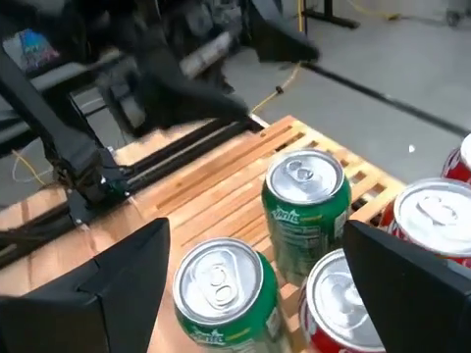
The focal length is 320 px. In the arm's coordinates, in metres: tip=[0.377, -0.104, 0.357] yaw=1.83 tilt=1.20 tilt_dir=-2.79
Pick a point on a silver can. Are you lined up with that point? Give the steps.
Silver can: at (339, 328)
Spot straight below the gripper: (291, 322)
Gap right in the picture ~ 0.022 m
Gap up in the picture ~ -0.005 m
Picture right, in the arm's axes = (cos(yaw), sin(yaw)) = (cos(1.83), sin(1.83)) = (-0.256, 0.967)
Picture up, in the arm's axes = (-sin(yaw), cos(yaw)) = (-0.967, -0.256)
Move = gap right * picture right + gap up * picture up = 0.022 * (-0.256, 0.967) + (-0.005) * (-0.967, -0.256) = (-0.001, 0.023) m
Target = tip + move = (0.377, -0.104) + (-0.001, 0.023) = (0.376, -0.081) m
Distance to move = sqrt((-0.001)**2 + 0.023**2) = 0.023 m
Lined up (within 0.02 m)? 0.023 >= 0.02, so no
